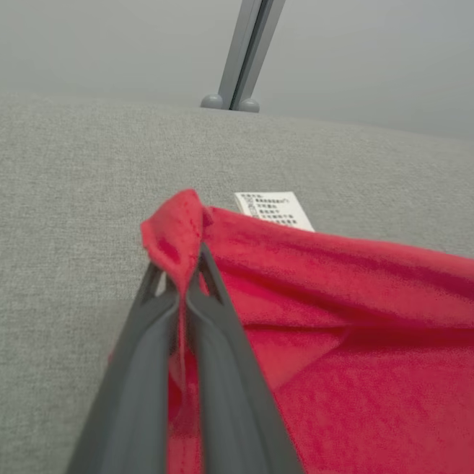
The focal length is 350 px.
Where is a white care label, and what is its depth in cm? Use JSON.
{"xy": [274, 209], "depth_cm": 23.7}
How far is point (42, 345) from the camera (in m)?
0.154
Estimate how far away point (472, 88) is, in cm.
66.0
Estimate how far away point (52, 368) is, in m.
0.148
